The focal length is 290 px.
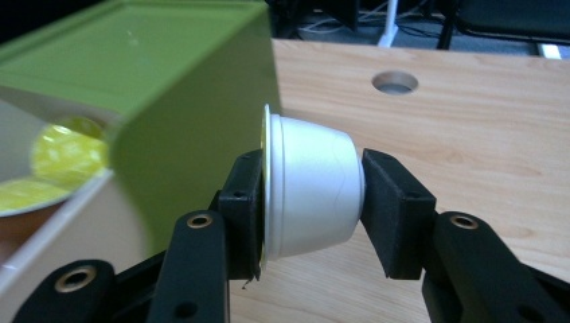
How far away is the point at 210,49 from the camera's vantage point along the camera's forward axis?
0.478 ft

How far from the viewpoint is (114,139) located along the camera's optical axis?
0.11 m

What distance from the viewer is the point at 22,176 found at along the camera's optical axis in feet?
0.63

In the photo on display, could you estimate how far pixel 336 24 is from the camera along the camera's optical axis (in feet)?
6.03

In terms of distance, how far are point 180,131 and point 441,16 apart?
2100 mm

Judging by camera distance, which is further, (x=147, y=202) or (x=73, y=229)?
(x=147, y=202)

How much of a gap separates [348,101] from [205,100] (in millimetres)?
199

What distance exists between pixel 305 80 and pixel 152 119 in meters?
0.26

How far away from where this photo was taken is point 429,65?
0.34 m

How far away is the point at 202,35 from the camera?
167 millimetres

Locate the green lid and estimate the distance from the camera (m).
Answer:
[136,61], 0.152 m

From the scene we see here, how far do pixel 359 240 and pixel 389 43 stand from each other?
167.2cm

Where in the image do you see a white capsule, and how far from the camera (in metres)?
(312,195), 0.076 metres

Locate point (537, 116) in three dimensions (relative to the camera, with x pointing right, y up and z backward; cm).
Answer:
(22.9, 4.1, -26.3)

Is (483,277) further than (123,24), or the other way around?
(123,24)

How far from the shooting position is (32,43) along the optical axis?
0.18m

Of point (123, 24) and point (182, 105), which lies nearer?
point (182, 105)

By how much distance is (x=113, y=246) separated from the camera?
11.5cm

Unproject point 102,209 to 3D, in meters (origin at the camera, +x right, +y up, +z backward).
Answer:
(-0.067, -0.018, -0.107)
